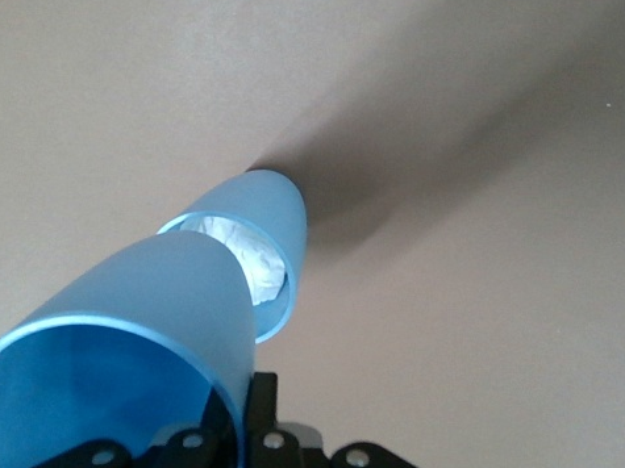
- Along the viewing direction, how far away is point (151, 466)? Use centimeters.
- Around 11.5 cm.
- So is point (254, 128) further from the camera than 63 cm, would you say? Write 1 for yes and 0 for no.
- 0
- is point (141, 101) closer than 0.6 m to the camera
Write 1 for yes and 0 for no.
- 1
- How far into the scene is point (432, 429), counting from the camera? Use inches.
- Depth: 15.9 in.
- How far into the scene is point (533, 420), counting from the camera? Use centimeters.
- It's 38.6 cm away.
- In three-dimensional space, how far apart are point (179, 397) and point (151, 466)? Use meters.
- The distance is about 0.079 m.
